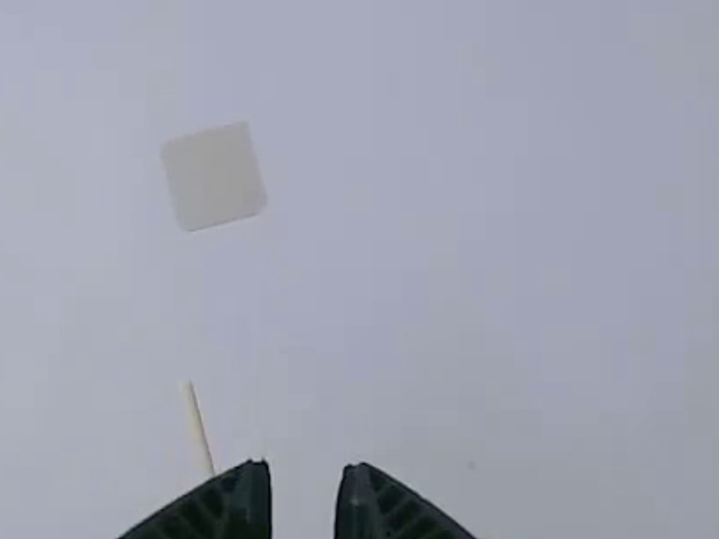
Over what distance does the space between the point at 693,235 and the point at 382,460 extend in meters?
0.24

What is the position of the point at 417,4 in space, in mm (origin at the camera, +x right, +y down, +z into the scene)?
(35, -160, 498)

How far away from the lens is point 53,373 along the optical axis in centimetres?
50.7

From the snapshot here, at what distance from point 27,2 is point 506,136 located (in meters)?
0.30

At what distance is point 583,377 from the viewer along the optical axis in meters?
0.52

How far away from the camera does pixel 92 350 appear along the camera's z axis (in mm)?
506

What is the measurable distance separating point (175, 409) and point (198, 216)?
0.13 meters

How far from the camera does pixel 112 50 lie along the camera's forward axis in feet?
1.62

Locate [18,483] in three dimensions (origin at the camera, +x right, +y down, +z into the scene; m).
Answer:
(-0.224, 0.140, 0.511)

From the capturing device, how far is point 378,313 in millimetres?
510

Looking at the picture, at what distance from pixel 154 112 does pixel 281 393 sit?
19.3 centimetres

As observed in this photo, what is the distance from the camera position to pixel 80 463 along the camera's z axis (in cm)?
51.1

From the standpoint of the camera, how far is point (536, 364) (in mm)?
515

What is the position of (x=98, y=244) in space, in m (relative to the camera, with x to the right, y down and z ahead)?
(-0.165, -0.016, 0.501)

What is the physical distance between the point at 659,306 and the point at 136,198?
338 millimetres

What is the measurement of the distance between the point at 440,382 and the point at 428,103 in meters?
0.18

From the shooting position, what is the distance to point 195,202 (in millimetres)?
502

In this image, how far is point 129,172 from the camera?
0.50 metres
